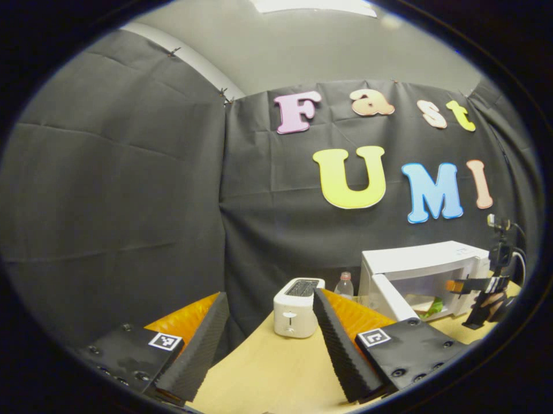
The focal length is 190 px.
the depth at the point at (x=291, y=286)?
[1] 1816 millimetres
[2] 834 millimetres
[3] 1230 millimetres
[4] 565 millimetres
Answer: [4]
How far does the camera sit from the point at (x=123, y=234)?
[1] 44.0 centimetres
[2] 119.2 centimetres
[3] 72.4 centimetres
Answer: [1]
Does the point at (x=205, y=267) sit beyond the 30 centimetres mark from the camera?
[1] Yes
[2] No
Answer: [1]
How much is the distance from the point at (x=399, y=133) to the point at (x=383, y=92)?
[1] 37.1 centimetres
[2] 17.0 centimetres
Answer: [1]
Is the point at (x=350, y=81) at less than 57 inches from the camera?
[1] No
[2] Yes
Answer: [2]
